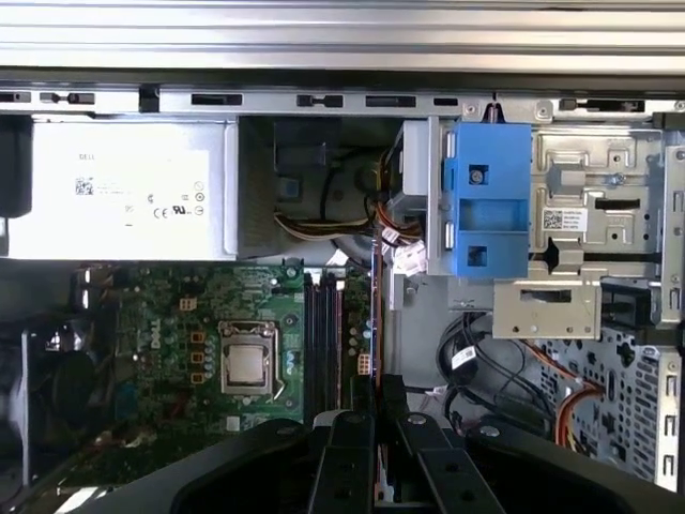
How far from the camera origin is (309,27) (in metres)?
0.217

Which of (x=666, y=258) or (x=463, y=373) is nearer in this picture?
(x=666, y=258)

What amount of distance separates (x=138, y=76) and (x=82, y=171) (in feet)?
0.204

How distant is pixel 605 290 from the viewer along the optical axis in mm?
270

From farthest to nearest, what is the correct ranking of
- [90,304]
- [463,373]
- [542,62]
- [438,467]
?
[463,373] > [90,304] > [542,62] > [438,467]

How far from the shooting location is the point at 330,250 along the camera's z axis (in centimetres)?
38.7

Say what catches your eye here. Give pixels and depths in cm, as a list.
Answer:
- green motherboard (162, 322): 38.1 cm

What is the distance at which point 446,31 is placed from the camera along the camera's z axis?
21.6 centimetres

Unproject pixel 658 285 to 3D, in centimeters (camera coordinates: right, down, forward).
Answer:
(17.2, 1.3, 22.8)

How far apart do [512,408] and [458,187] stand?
0.248m

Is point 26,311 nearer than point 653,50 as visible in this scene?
No

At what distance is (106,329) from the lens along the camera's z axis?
320mm

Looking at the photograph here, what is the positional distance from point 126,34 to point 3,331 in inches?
7.13

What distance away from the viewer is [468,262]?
0.753 feet

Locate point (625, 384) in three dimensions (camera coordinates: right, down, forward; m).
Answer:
(0.185, 0.081, 0.274)

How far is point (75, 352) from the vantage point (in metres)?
0.284

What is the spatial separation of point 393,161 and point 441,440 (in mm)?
212

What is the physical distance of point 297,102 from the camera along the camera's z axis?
0.735 ft
